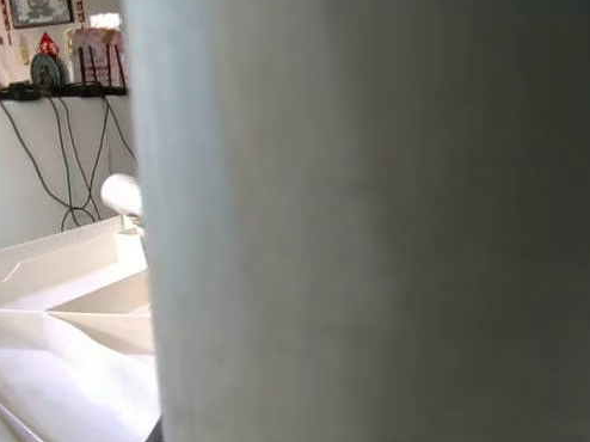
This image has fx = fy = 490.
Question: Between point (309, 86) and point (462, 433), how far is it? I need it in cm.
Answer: Roughly 6.7 cm.

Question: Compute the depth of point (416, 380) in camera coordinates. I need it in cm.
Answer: That's 8.5 cm.

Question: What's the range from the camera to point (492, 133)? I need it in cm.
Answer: Maybe 7.5 cm.

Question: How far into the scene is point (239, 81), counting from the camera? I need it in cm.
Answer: The depth is 7.6 cm.

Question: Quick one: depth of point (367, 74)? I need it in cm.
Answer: Maybe 7.5 cm.

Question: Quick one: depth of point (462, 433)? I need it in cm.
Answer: The depth is 8.8 cm.

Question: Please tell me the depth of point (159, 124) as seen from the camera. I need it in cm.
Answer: Around 7.4 cm.

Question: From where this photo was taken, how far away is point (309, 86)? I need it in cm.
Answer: Close to 7.7 cm.

